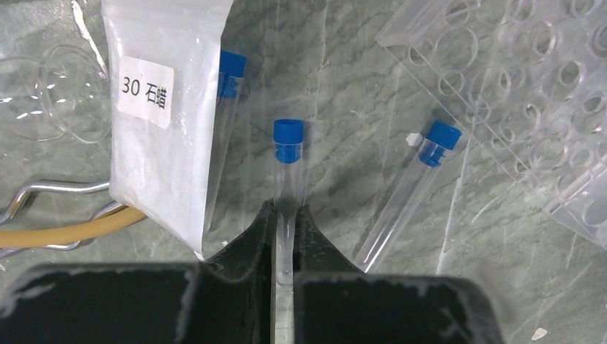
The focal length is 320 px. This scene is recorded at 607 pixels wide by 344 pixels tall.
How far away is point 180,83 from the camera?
9.9cm

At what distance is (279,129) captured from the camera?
134mm

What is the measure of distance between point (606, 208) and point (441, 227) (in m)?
0.09

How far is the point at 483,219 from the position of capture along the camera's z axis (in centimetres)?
16.4

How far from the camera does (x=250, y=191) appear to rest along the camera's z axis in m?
0.15

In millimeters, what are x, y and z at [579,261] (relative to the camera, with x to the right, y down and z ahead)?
(159, 51, 178)

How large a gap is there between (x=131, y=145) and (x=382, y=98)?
10.4cm

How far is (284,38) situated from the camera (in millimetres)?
127

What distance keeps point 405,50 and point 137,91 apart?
10.6 centimetres

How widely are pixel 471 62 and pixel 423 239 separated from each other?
0.291 feet

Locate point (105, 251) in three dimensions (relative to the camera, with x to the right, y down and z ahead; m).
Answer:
(-0.098, 0.039, 0.154)

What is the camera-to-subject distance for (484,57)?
0.14 metres

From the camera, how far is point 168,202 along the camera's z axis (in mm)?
112

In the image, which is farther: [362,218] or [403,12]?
[362,218]

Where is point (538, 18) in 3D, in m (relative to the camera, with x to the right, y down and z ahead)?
(0.099, -0.065, 0.131)

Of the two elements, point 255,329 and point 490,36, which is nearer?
point 255,329

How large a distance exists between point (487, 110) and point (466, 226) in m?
0.06

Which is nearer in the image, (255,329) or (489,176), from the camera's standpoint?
(255,329)

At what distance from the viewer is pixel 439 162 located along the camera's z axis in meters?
0.15

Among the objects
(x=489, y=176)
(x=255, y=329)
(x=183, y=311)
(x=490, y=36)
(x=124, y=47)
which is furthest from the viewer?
(x=489, y=176)

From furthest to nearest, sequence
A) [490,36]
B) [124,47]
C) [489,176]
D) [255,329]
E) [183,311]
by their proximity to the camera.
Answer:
1. [489,176]
2. [490,36]
3. [124,47]
4. [255,329]
5. [183,311]

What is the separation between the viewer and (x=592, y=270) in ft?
0.59

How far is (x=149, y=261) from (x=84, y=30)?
107mm
